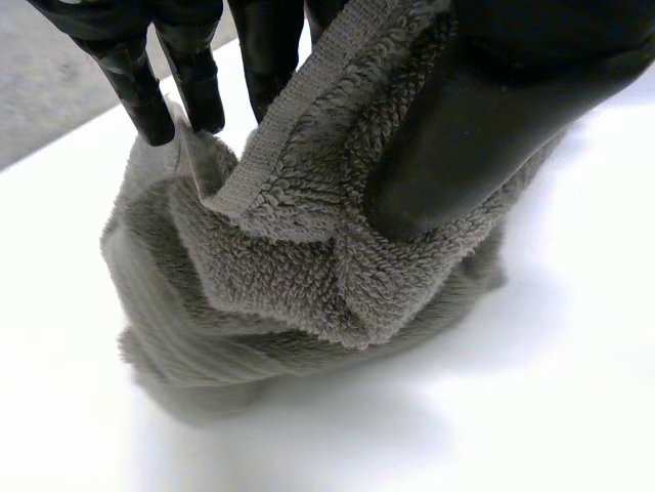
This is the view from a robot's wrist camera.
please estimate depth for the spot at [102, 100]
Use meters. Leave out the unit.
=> 0.641
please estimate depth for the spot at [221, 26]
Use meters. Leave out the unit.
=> 0.810
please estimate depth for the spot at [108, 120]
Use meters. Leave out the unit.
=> 0.611
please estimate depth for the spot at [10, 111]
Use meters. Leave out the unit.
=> 0.543
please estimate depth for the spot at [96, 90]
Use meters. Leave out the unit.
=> 0.632
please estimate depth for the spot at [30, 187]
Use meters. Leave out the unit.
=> 0.469
